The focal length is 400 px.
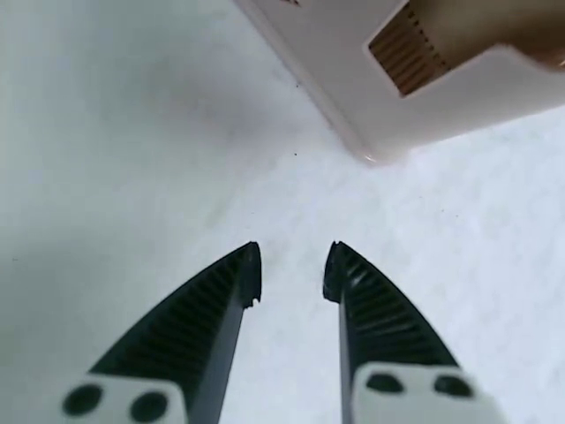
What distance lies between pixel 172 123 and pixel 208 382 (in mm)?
127

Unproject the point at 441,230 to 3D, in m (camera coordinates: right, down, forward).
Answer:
(0.078, 0.010, 0.209)

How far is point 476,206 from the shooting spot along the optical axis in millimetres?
214

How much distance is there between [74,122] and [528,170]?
0.232m

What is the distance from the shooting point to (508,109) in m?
0.115

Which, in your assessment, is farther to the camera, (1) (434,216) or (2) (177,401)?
(1) (434,216)

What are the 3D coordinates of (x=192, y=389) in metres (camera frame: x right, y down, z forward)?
(-0.020, 0.035, 0.079)

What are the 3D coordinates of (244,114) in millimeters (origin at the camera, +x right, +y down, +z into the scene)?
(-23, -46, 188)

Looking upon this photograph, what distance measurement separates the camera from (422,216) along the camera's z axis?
0.677ft

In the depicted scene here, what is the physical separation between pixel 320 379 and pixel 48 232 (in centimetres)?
13.7

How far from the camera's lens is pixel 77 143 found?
6.75 inches

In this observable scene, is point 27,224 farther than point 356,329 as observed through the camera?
Yes

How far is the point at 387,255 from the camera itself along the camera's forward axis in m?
0.201

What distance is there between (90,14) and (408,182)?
0.168m

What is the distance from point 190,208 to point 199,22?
87 mm

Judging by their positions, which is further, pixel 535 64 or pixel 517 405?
pixel 517 405

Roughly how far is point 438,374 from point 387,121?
0.108 meters

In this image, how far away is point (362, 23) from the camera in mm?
131

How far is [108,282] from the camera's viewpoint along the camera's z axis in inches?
6.75

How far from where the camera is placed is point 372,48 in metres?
0.138

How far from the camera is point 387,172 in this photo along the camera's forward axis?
0.203m
